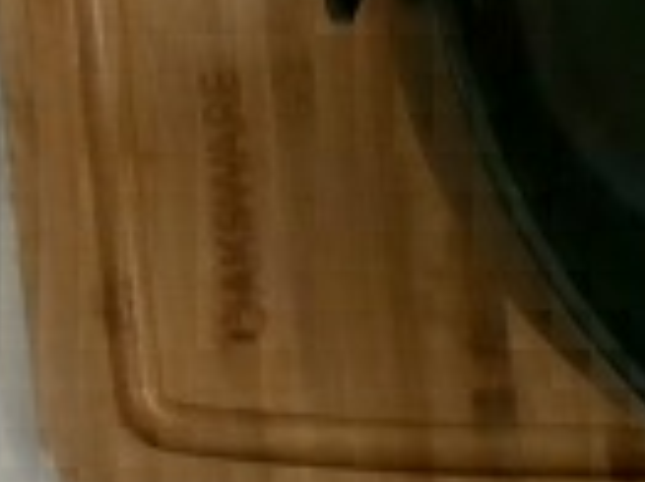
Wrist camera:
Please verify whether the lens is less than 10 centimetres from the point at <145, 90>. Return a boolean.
False
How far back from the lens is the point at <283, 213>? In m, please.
Roughly 0.273 metres
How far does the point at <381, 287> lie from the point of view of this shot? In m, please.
Roughly 0.272 metres
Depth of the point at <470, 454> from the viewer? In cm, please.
Roughly 27.2 centimetres
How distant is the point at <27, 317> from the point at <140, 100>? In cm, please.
Roughly 4.5 centimetres
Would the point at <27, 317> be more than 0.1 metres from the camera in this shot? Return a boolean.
True
